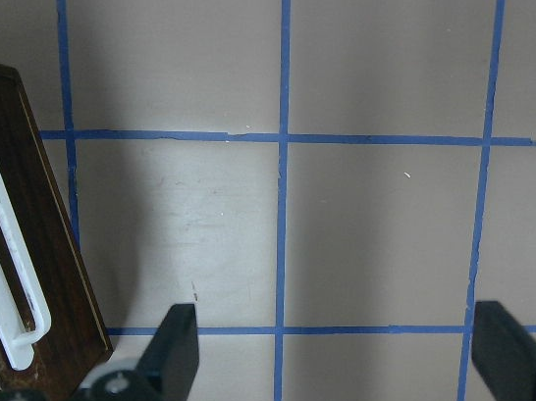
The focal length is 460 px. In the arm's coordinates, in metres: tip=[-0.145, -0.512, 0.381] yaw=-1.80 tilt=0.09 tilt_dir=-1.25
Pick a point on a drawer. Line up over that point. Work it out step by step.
Drawer: pixel (64, 272)
Spot straight below the gripper: (294, 183)
Gap right in the image ≈ -0.249 m
Gap up in the image ≈ -0.083 m
Image right, in the arm's axes = (cos(yaw), sin(yaw)) = (cos(-1.80), sin(-1.80)) = (-0.227, -0.974)
Image up, in the arm's axes = (-sin(yaw), cos(yaw)) = (0.974, -0.227)
Move = gap right * image right + gap up * image up = -0.249 * (-0.227, -0.974) + (-0.083) * (0.974, -0.227) = (-0.024, 0.261) m
Goal = tip + move = (-0.145, -0.512) + (-0.024, 0.261) = (-0.169, -0.251) m
Length of the move = sqrt((-0.024)^2 + 0.261^2) = 0.262 m
Already lined up (within 0.02 m)? 0.262 >= 0.02, so no
